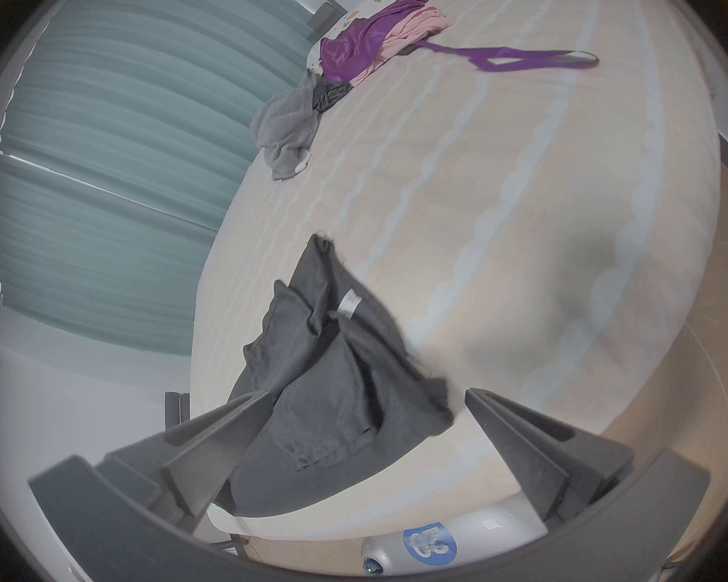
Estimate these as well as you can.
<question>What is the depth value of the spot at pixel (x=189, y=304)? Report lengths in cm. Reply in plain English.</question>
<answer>Relative to the camera, the spot at pixel (x=189, y=304) sits at a depth of 166.8 cm.</answer>
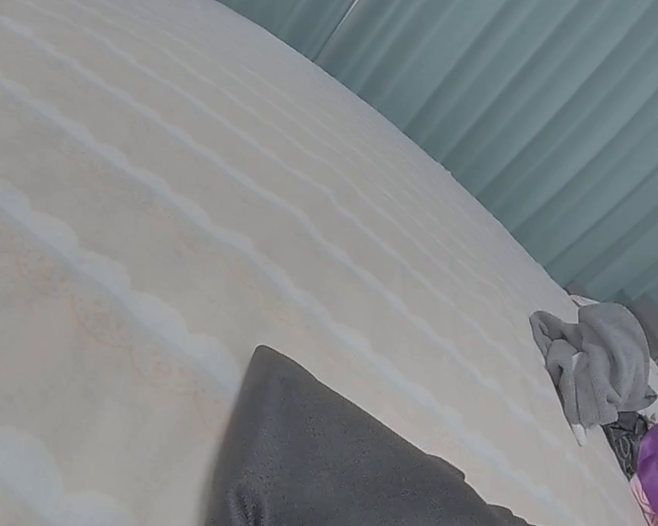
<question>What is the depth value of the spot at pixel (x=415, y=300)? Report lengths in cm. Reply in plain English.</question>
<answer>Relative to the camera, the spot at pixel (x=415, y=300) sits at a depth of 31.8 cm.</answer>
